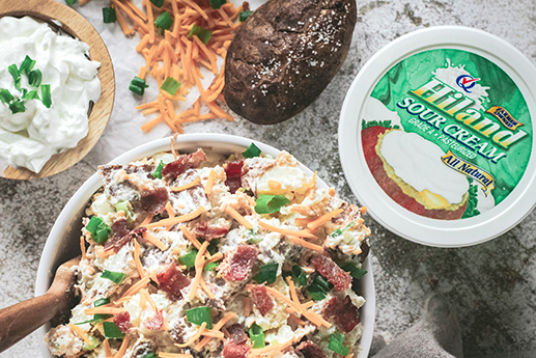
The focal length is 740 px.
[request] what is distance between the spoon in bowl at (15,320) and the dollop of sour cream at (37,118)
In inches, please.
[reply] 5.2 inches
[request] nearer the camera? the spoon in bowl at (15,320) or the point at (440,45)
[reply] the spoon in bowl at (15,320)
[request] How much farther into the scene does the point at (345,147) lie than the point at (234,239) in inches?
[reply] 3.2 inches
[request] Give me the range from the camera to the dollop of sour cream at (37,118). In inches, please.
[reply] 17.6 inches
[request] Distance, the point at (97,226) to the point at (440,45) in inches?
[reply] 9.5 inches
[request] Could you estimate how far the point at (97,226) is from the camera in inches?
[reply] 15.6 inches
